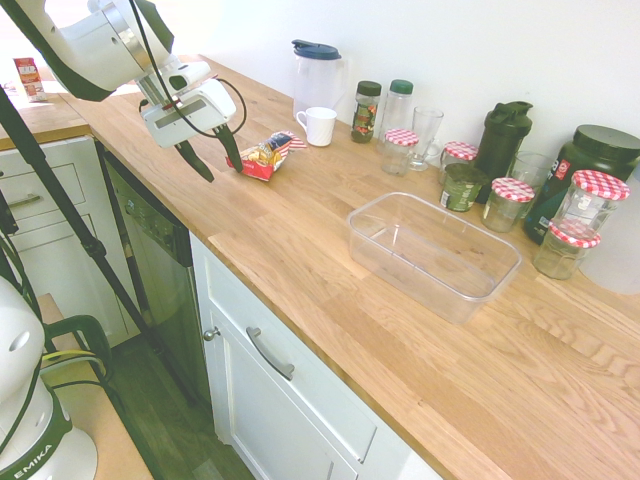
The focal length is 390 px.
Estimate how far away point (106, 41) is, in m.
0.547
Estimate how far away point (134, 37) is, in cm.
55.5
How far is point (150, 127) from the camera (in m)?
0.765
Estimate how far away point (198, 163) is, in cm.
79.6
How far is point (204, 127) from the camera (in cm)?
71.7
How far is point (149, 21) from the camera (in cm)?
55.6
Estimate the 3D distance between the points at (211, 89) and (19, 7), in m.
0.281
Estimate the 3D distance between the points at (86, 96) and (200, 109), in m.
0.179
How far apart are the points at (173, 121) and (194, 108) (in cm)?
6.3
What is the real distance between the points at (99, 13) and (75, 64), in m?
0.084
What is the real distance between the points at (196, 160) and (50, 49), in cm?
32.2
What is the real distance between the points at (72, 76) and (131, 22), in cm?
11.2
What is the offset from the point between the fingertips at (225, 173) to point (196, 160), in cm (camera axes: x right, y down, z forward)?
-5.7, -2.5, -0.7
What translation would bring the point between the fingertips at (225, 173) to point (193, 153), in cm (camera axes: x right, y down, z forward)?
-6.2, -3.9, -1.1
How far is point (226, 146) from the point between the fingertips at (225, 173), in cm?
7.6
